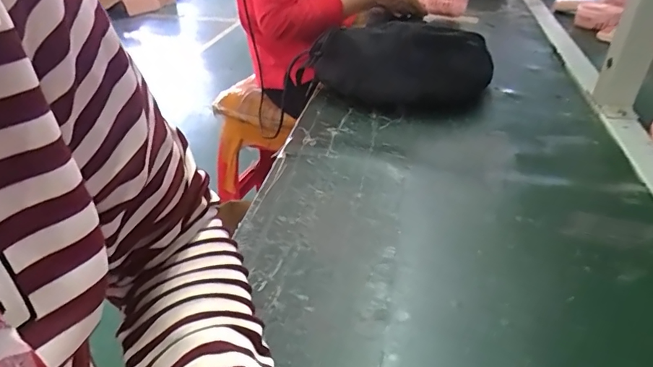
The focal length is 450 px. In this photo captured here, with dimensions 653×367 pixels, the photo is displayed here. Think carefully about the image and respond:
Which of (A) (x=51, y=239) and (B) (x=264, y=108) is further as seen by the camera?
(B) (x=264, y=108)

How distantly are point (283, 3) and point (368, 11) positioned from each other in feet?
0.70

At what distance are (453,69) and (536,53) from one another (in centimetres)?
28.4

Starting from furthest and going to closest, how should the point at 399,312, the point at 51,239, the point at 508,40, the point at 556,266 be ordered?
the point at 508,40, the point at 556,266, the point at 399,312, the point at 51,239

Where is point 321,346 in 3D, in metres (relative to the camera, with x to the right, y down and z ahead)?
(-0.004, 0.113, 0.316)

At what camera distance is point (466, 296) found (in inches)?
14.07

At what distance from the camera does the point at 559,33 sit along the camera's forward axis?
838 millimetres

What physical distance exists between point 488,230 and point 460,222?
0.03 m

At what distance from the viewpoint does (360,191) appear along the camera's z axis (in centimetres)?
46.4

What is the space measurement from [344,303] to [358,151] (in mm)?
217

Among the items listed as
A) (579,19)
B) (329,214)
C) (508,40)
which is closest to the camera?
(329,214)

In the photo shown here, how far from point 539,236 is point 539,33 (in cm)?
60.5

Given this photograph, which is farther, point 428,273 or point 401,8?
point 401,8

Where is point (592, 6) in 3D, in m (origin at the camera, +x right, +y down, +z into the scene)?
(0.526, -0.350, 0.895)

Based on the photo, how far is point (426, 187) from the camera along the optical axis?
476mm

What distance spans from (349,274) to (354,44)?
35.7cm

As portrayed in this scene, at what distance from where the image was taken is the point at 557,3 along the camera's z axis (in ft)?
3.28

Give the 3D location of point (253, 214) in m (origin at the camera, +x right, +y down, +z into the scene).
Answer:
(-0.073, 0.030, 0.449)

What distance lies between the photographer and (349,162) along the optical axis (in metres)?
0.51

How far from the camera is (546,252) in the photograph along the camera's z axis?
0.39m

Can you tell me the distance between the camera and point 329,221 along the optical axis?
1.410 feet

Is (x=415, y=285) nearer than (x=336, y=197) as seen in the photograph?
Yes

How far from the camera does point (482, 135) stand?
548 mm
